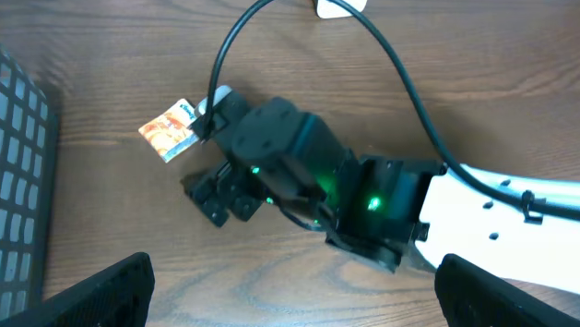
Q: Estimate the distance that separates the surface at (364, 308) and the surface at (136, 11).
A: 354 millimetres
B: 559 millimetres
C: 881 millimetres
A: B: 559 millimetres
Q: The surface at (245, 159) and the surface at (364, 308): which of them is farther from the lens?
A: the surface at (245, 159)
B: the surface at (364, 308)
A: B: the surface at (364, 308)
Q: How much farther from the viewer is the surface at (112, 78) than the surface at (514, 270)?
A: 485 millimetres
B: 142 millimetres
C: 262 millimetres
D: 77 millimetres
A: C: 262 millimetres
